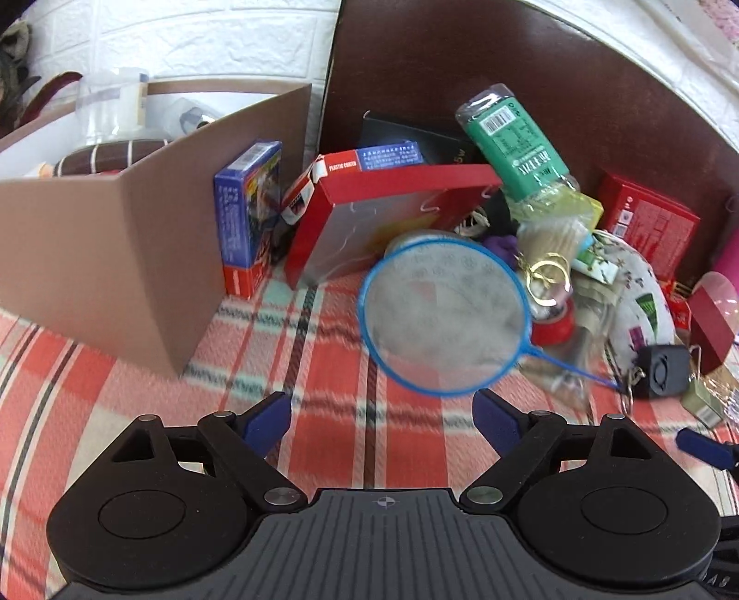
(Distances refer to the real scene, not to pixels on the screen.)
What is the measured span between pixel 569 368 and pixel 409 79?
280 mm

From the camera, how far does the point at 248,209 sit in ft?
0.569

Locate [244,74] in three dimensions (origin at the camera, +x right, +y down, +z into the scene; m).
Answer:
(-0.142, -0.246, 0.271)

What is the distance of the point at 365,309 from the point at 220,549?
16.2 cm

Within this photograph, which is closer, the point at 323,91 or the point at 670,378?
the point at 670,378

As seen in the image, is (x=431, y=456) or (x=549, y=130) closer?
(x=431, y=456)

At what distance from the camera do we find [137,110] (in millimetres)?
239

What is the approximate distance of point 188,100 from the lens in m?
0.275

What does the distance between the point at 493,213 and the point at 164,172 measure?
0.252 metres

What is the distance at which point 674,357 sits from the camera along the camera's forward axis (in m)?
0.222

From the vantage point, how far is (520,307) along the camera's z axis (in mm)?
189

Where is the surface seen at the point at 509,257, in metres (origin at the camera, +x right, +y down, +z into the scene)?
(0.090, -0.040, 0.233)

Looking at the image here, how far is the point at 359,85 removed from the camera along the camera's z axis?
0.889 ft

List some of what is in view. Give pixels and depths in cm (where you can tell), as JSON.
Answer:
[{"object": "blue card box", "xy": [246, 216], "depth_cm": 17.6}, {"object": "blue round net", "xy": [443, 318]}, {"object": "red flat box", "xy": [388, 221], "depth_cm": 20.1}, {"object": "green bottle", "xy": [513, 143], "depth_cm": 23.4}, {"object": "cardboard box", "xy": [93, 258], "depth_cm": 10.9}, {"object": "black key fob", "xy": [665, 369], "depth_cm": 21.8}]

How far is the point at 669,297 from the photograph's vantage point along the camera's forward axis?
27.4cm

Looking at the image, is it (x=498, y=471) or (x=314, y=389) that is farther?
(x=314, y=389)

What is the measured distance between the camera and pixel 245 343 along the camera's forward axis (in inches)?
7.75

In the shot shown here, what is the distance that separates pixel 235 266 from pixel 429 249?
0.393ft
